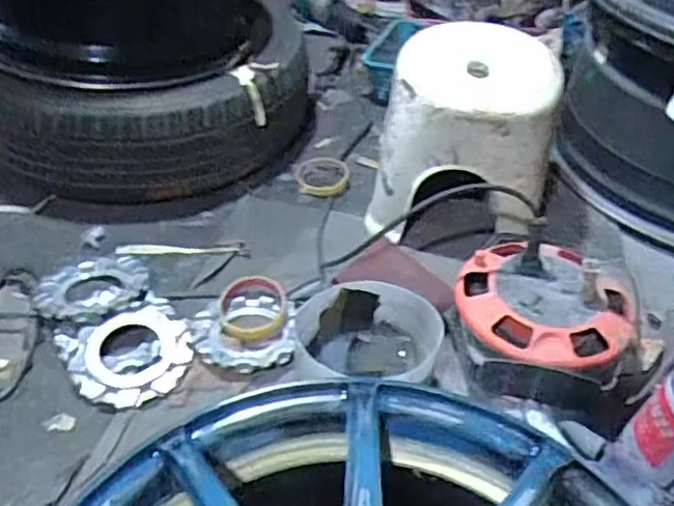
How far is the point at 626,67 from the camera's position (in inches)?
35.86

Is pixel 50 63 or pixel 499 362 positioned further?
pixel 50 63

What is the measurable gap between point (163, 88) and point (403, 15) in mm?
673

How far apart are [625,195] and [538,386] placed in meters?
0.401

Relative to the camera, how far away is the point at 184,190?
3.151 feet

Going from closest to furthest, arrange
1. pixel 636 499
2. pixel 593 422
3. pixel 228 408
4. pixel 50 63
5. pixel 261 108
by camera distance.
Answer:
pixel 228 408 → pixel 636 499 → pixel 593 422 → pixel 50 63 → pixel 261 108

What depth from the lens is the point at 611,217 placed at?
998mm

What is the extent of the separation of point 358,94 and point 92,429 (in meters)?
0.763

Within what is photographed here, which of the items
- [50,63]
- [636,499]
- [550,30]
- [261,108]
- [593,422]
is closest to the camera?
[636,499]

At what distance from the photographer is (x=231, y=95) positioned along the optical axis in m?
0.929

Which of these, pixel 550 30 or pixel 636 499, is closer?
pixel 636 499

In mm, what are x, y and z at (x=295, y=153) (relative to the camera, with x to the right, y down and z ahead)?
(-66, -155, 1048)

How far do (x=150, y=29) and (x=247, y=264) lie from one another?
1.102 ft

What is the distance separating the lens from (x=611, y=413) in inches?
29.19

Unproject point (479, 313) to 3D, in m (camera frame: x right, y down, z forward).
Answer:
(0.160, 0.068, 0.752)

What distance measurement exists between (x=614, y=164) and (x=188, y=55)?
63.3 cm

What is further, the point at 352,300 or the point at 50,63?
the point at 50,63

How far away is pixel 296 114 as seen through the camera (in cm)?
106.2

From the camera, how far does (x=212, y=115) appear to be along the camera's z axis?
0.925 meters

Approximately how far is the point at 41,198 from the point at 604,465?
2.668 feet

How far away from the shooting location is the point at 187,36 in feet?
2.956

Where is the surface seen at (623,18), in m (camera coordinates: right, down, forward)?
(0.376, -0.308, 0.877)

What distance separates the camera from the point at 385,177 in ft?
2.955
